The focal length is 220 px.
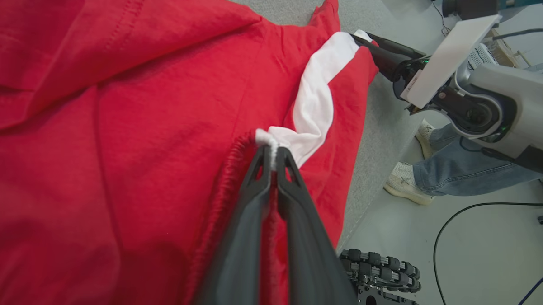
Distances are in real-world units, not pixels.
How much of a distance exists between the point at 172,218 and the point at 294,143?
73mm

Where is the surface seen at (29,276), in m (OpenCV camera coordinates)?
(-0.086, 0.044, 0.073)

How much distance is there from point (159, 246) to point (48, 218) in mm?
43

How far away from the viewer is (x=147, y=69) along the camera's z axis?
109mm

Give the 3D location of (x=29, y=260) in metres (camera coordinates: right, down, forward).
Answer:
(-0.086, 0.039, 0.073)

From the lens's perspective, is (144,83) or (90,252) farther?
(144,83)

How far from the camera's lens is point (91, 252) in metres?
0.083

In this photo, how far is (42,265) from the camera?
75 mm

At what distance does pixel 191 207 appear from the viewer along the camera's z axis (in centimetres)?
10.9

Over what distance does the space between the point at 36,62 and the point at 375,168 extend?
0.889ft

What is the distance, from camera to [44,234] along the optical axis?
76mm

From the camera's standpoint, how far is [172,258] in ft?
0.331

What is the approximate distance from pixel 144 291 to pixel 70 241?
3.6cm

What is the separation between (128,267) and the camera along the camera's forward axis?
9.2cm

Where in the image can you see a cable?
[473,206]

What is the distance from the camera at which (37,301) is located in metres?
0.072

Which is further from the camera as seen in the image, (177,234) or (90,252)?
(177,234)
